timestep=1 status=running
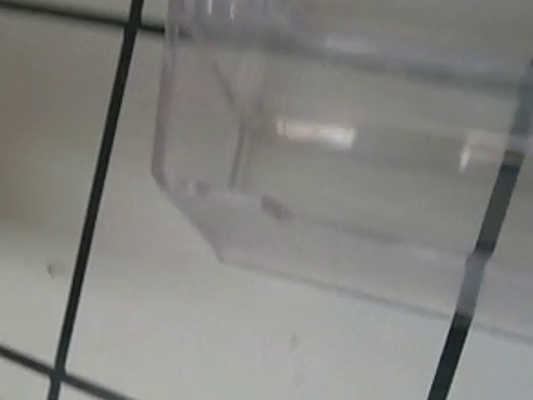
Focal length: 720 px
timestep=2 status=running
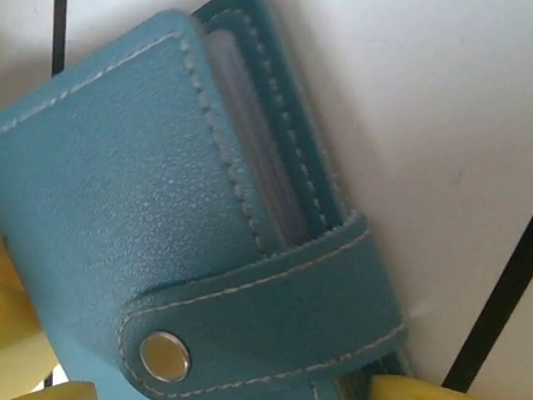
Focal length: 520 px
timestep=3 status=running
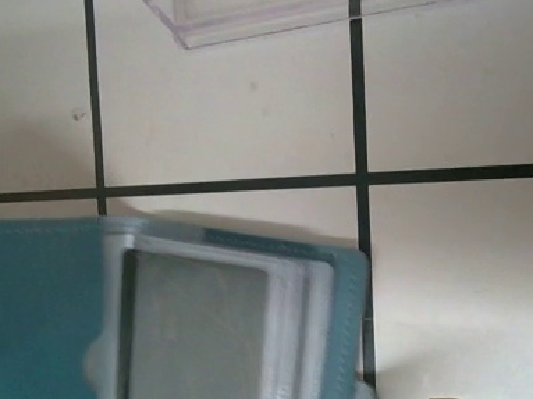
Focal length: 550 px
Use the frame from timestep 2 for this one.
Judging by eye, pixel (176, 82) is 8 cm from the camera.
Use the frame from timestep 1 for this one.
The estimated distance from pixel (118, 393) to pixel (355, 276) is 7 cm.
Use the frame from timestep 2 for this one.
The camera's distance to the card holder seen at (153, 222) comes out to 9 cm.
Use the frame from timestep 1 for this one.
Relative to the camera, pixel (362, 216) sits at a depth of 17 cm.
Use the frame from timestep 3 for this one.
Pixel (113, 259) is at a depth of 19 cm.
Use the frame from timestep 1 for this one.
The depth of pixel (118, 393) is 19 cm.
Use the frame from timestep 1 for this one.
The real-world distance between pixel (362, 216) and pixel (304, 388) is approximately 4 cm.
